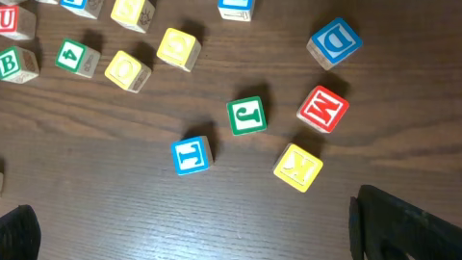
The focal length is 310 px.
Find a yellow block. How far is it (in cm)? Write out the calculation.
Pixel: (298, 167)
Opposite edges: (281, 156), (314, 178)
Size in the image = √((314 − 281)² + (178 − 156)²) = 40 px
Real size ≈ 3.1 cm
Distance = focal length × real size ÷ size in the image = 310 × 3.1 ÷ 40 = 24.0 cm
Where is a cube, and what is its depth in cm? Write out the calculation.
Pixel: (127, 71)
Opposite edges: (111, 62), (144, 83)
Size in the image = √((144 − 111)² + (83 − 62)²) = 39 px
Real size ≈ 3.8 cm
Distance = focal length × real size ÷ size in the image = 310 × 3.8 ÷ 39 = 30.2 cm
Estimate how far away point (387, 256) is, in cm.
8.2
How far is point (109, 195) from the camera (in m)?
0.331
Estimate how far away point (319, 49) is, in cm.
26.6
